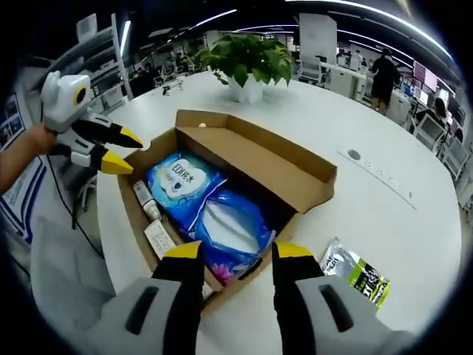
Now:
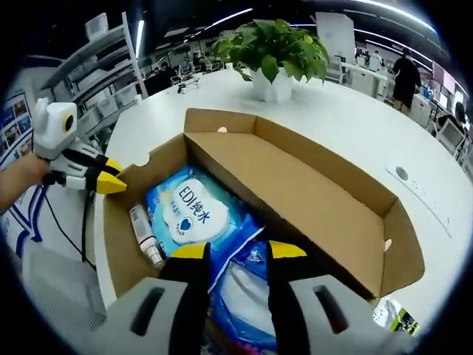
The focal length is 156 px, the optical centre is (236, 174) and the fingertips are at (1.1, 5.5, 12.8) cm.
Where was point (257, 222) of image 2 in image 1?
[223, 175]
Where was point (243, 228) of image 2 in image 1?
[214, 180]
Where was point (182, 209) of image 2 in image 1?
[175, 177]
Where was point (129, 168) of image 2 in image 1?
[133, 154]
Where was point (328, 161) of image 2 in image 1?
[280, 145]
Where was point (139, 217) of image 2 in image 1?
[141, 188]
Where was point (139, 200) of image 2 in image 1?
[140, 177]
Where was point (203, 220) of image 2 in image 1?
[190, 181]
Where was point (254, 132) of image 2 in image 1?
[226, 126]
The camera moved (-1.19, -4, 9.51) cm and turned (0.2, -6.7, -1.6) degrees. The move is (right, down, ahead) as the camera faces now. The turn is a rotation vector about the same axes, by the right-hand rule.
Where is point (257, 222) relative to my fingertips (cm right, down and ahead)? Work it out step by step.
Match in image 1: (223, 175)
Lens distortion: small
Corrected for the turn = (223, 175) rotated by (-0.2, 6.7, 1.6) degrees = (241, 175)
Disparity in y = 175 - 222 = -47 px
Pixels from centre = 175 - 174 = 1 px
Depth = (focal length * move down - pixels from centre * move ahead) / disparity = (156 * (-4) - 1 * 9.51) / (-47) = (-624 - 9.51) / (-47) = -633.51 / (-47) = 13.5 cm
Right of the camera ~ 1.9 cm
Down from the camera ~ 4.3 cm
Offset = (right, down, depth) - fingertips = (1.9, 4.3, 13.5) - (1.1, 5.5, 12.8) = (0.8, -1.2, 0.7) cm
Between the fingers? maybe
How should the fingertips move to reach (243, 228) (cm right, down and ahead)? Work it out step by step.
Match in image 1: (214, 180)
Lens distortion: small
Corrected for the turn = (214, 180) rotated by (-0.2, 6.7, 1.6) degrees = (232, 180)
Disparity in y = 180 - 228 = -48 px
Pixels from centre = 180 - 174 = 6 px
Depth = (focal length * move down - pixels from centre * move ahead) / disparity = (156 * (-4) - 6 * 9.51) / (-48) = (-624 - 57.06) / (-48) = -681.06 / (-48) = 14.2 cm
Right of the camera ~ 0.6 cm
Down from the camera ~ 5.1 cm
Offset = (right, down, depth) - fingertips = (0.6, 5.1, 14.2) - (1.1, 5.5, 12.8) = (-0.5, -0.4, 1.4) cm
Between the fingers? maybe
